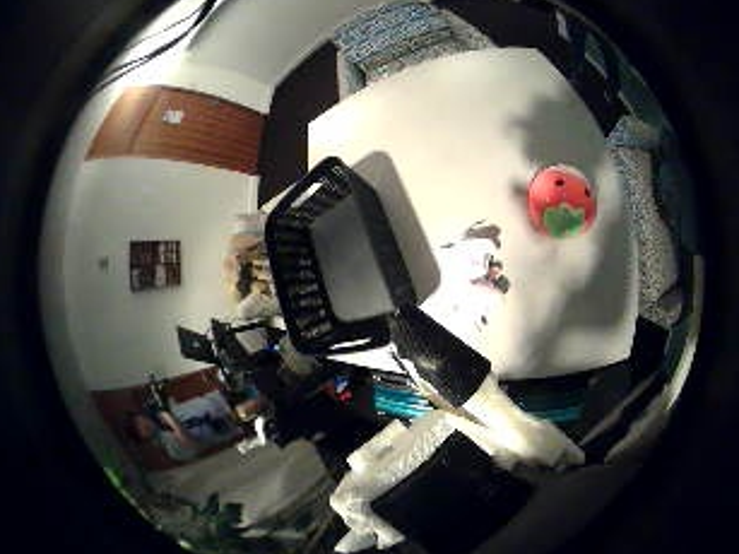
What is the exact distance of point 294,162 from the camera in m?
1.757

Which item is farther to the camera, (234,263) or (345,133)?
(234,263)

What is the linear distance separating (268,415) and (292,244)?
0.789 metres

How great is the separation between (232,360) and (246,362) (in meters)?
0.088

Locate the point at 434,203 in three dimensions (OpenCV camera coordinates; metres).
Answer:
(0.132, -0.148, 0.338)

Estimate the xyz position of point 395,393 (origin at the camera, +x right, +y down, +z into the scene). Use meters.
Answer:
(0.077, 0.342, 0.475)

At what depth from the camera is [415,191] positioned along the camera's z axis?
356 millimetres

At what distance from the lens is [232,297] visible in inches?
33.19

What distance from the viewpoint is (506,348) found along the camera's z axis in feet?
0.932

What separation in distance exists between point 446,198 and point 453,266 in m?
0.147

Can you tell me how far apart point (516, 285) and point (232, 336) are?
4.939 feet

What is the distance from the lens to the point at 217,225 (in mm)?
1834

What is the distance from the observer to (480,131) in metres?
0.264

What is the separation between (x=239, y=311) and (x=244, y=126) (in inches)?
114.11

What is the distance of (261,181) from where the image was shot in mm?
2204

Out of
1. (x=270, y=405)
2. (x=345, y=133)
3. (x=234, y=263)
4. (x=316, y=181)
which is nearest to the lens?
(x=316, y=181)

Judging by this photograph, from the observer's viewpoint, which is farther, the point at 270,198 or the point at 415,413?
the point at 270,198

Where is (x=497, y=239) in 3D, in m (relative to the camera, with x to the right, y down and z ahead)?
(0.232, -0.066, 0.284)

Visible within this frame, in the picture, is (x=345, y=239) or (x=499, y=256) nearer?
(x=499, y=256)

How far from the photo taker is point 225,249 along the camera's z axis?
193.2 cm

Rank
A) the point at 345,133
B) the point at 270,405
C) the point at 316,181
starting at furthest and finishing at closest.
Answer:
the point at 270,405
the point at 345,133
the point at 316,181

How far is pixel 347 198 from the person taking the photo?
1.457 ft

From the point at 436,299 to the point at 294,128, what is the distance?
2.589 metres
